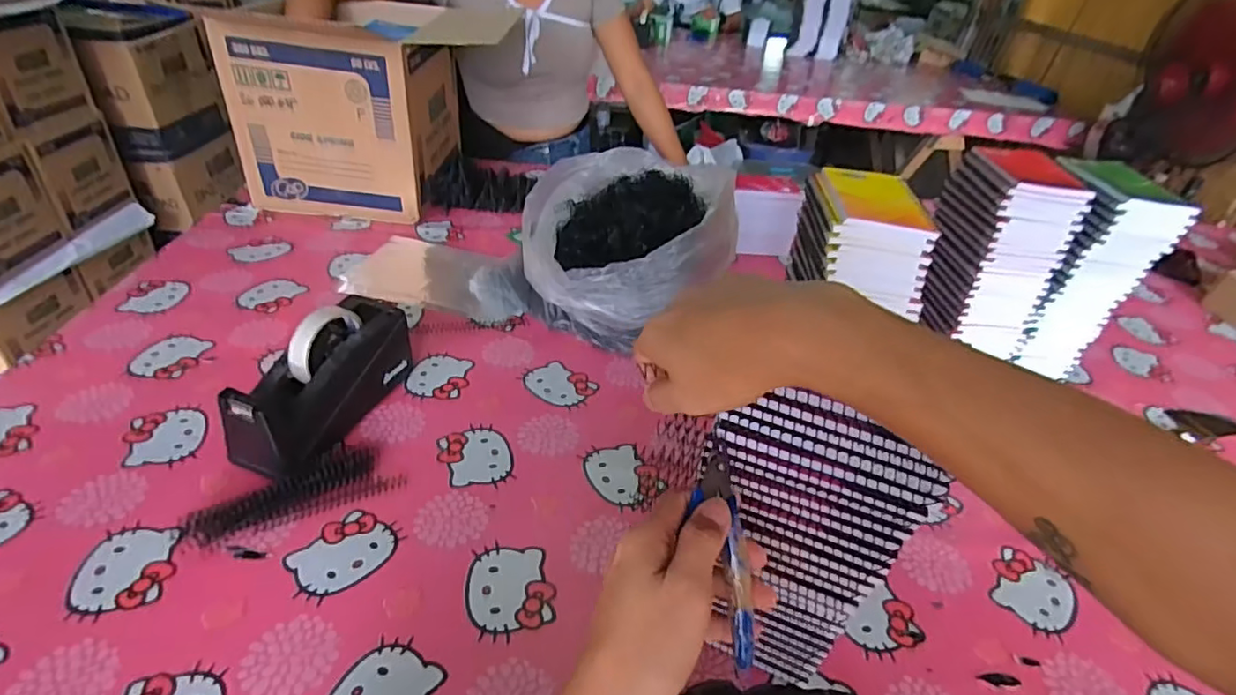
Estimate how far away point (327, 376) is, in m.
0.573
